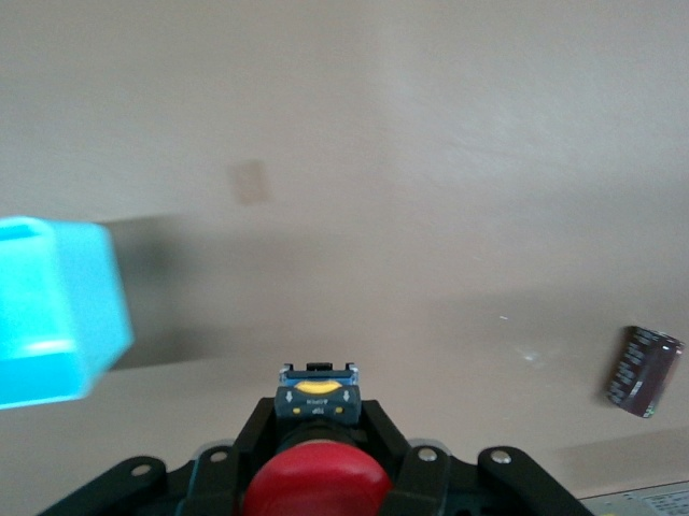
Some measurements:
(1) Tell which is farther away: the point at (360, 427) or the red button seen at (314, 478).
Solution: point at (360, 427)
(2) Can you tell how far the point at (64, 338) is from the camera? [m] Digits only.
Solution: 0.305
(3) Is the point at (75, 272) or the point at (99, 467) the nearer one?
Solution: point at (75, 272)
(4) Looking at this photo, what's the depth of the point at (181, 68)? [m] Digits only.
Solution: 0.279
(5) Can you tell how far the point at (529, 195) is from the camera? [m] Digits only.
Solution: 0.297
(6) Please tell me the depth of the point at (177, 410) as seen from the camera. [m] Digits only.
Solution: 0.319
